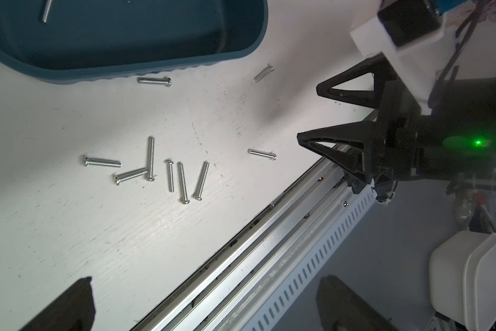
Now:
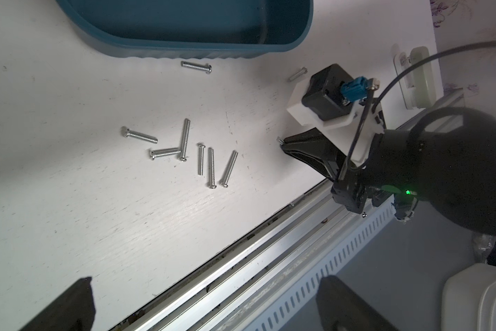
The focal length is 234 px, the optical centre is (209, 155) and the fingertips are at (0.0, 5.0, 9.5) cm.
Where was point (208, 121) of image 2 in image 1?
[174, 135]
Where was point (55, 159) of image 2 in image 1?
[9, 201]
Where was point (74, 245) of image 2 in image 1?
[42, 286]
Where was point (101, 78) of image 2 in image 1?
[50, 108]
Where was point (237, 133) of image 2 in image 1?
[206, 142]
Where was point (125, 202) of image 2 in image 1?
[93, 233]
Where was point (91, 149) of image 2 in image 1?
[48, 184]
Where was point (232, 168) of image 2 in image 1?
[205, 180]
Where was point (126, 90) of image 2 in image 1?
[80, 116]
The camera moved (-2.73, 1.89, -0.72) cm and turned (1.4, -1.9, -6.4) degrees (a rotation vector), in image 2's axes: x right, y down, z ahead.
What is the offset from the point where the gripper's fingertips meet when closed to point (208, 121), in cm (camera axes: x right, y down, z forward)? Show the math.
In image 1: (174, 135)
Lens distortion: small
Without the rotation = (174, 135) rotated by (-1.4, 1.9, 6.4) degrees = (184, 137)
Shift in x = 184 - 208 = -24 px
Pixels from centre = 184 - 209 = -25 px
Depth = (focal length · move right - pixels from centre · move ahead) / shift = (234 · (-2.73) - (-25) · (-0.72)) / (-24) = (-638.82 - 18) / (-24) = -656.82 / (-24) = 27.4 cm
Right of the camera ≈ -0.1 cm
Down from the camera ≈ -3.7 cm
From the fingertips = (right, down, depth) - fingertips = (-0.1, -3.7, 27.4) - (0.0, 5.0, 9.5) = (-0.1, -8.7, 17.9) cm
Between the fingers? no
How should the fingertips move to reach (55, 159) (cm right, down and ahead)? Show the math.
In image 1: (9, 201)
Lens distortion: small
Without the rotation = (9, 201) rotated by (-1.4, 1.9, 6.4) degrees = (17, 184)
Shift in x = 17 - 55 = -38 px
Pixels from centre = 17 - 209 = -192 px
Depth = (focal length · move right - pixels from centre · move ahead) / shift = (234 · (-2.73) - (-192) · (-0.72)) / (-38) = (-638.82 - 138.24) / (-38) = -777.06 / (-38) = 20.4 cm
Right of the camera = (x - centre x) · depth / focal length = (55 - 209) · 20.4 / 234 = -13.4 cm
Down from the camera = (y - centre y) · depth / focal length = (159 - 155) · 20.4 / 234 = 0.3 cm
From the fingertips = (right, down, depth) - fingertips = (-13.4, 0.3, 20.4) - (0.0, 5.0, 9.5) = (-13.4, -4.7, 10.9) cm
Between the fingers? no
